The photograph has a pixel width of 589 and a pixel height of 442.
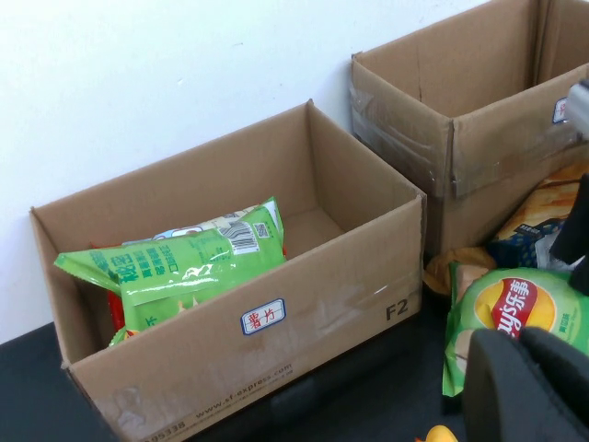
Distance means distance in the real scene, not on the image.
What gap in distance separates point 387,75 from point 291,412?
0.376 metres

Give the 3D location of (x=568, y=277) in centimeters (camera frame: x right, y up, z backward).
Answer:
(24.0, -4.3, -48.7)

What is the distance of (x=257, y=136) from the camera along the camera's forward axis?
1.950 feet

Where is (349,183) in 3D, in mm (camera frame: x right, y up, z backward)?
(61, 47, -584)

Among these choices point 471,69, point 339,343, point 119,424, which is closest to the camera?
point 119,424

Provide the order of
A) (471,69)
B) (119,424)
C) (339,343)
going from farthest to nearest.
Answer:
1. (471,69)
2. (339,343)
3. (119,424)

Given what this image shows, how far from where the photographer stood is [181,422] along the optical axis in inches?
18.66

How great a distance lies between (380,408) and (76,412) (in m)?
0.286

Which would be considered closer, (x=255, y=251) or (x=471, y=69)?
(x=255, y=251)

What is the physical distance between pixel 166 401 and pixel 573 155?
468mm

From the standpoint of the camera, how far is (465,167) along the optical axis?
517mm

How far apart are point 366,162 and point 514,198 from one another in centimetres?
17.4

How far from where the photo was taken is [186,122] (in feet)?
1.861

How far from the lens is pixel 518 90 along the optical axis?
28.78 inches

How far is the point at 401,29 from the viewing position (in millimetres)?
623

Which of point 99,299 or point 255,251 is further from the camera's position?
point 99,299

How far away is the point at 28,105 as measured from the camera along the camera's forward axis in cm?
49.3

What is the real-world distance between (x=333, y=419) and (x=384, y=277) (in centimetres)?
13.3

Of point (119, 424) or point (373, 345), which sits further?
point (373, 345)

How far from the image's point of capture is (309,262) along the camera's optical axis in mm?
441

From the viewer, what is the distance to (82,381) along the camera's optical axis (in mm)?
392

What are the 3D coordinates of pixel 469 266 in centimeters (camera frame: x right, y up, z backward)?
(18.1, -3.9, -56.5)

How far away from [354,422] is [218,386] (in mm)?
124
